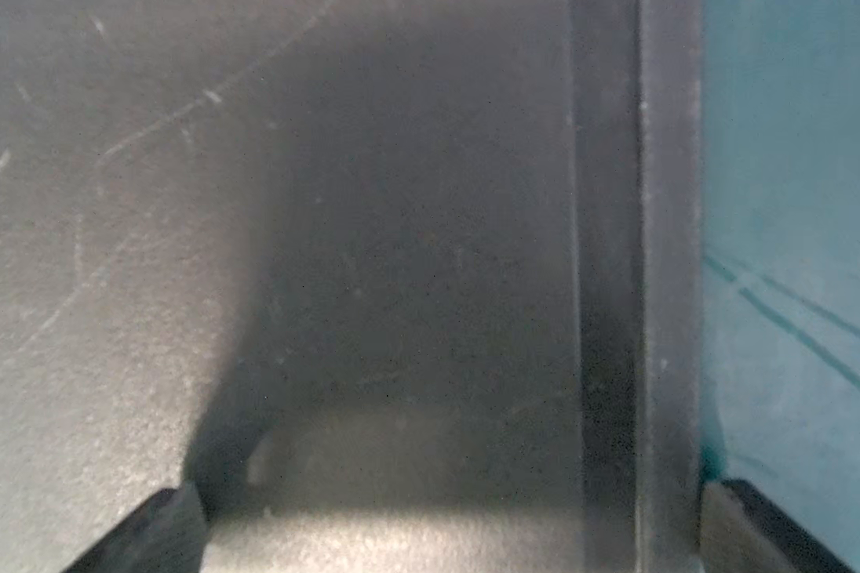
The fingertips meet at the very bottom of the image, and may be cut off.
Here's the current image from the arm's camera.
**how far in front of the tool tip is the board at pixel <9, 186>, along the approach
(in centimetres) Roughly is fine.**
2

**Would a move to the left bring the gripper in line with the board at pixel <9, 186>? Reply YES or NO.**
YES.

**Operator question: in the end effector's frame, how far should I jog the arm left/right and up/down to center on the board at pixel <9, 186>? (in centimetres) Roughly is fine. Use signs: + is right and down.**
-7, -5

